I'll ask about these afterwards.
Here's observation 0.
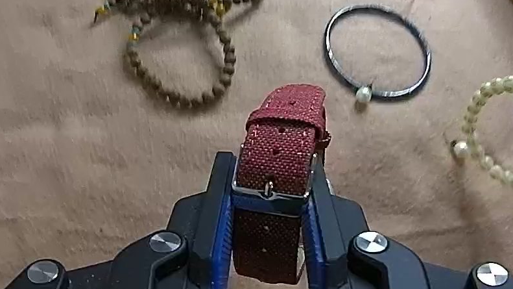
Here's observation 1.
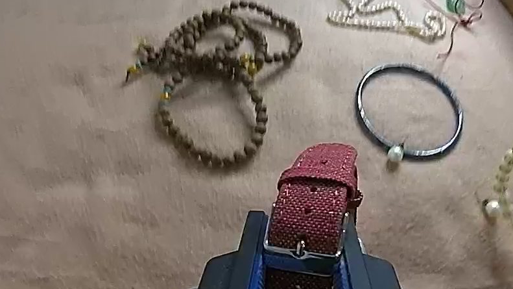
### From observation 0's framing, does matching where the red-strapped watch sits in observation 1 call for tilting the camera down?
No

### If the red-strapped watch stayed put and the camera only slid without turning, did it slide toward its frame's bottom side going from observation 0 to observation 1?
No

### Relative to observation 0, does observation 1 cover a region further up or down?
Up

